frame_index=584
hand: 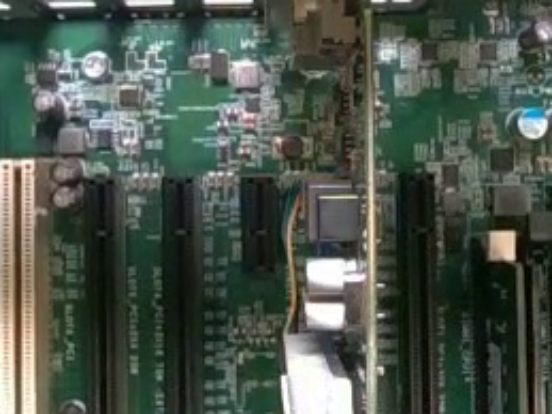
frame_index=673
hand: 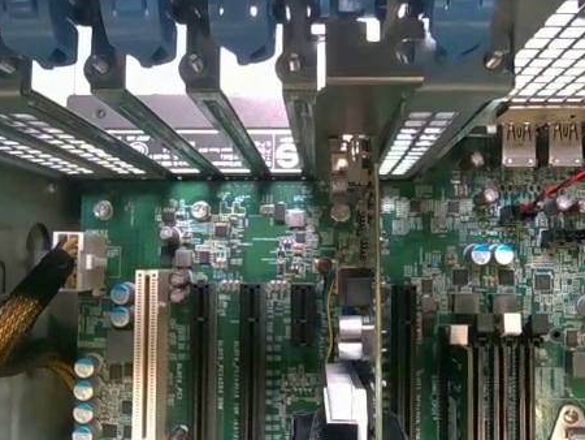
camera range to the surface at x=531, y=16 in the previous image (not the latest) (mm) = 223
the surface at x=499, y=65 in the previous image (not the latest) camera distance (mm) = 224
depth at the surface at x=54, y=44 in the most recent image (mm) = 101
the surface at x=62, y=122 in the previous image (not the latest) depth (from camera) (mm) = 225
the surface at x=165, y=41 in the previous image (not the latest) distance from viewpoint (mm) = 224
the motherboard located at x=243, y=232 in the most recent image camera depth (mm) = 216
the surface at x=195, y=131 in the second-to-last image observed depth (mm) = 225
